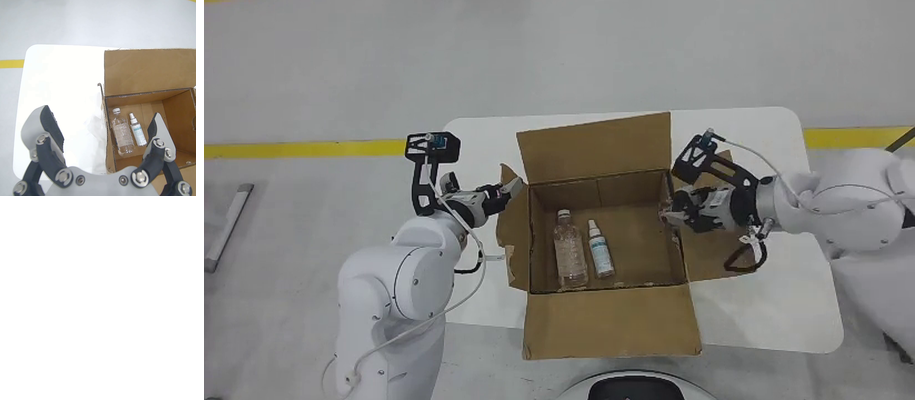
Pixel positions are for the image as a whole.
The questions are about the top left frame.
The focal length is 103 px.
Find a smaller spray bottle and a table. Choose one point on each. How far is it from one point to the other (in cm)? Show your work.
Smaller spray bottle: at (137, 131), depth ≈ 41.2 cm
Table: at (55, 79), depth ≈ 45.2 cm
Gap in the image plane ≈ 41.4 cm
Depth gap = 45.2 - 41.2 = 4.0 cm
Total distance = √(gap in the image plane² + depth gap²) = √(41.4² + 4.0²) = 41.6 cm
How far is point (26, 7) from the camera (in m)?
1.191
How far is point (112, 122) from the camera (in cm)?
39.9
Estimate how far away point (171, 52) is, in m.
0.227
